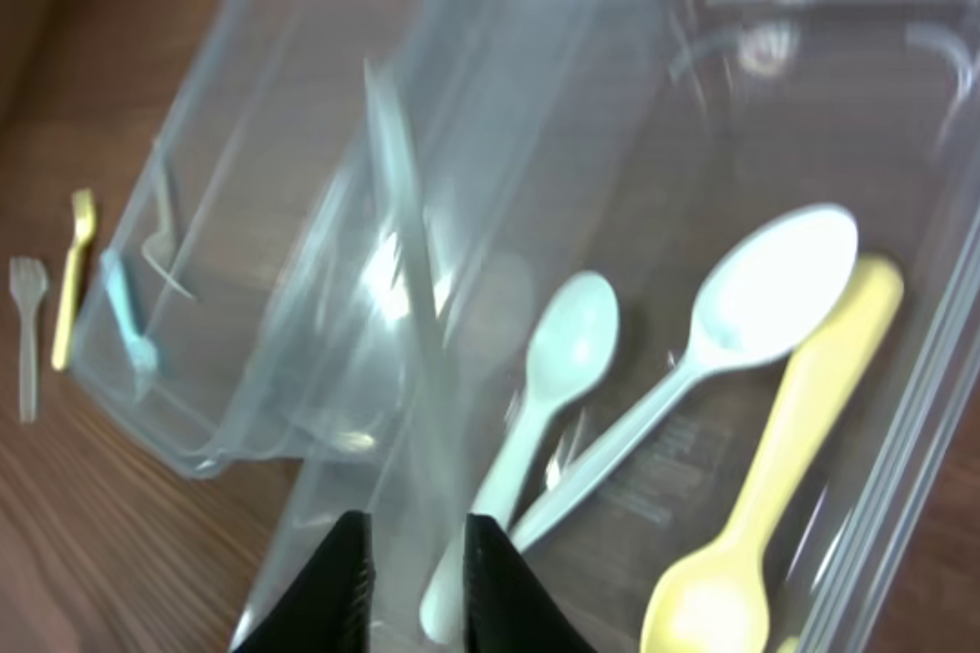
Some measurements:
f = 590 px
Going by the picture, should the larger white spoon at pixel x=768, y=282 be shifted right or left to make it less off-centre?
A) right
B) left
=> B
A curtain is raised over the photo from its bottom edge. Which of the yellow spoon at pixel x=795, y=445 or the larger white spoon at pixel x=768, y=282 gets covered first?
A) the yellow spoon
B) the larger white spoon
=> A
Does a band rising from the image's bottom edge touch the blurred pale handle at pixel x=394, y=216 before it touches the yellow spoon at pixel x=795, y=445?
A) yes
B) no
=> B
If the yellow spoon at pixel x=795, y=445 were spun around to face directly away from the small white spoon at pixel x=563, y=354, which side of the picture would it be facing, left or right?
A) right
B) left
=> A
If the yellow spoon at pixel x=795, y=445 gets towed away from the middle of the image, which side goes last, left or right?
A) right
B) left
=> B
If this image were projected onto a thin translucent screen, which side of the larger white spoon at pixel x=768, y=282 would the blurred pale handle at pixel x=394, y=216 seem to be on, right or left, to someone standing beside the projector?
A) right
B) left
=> B
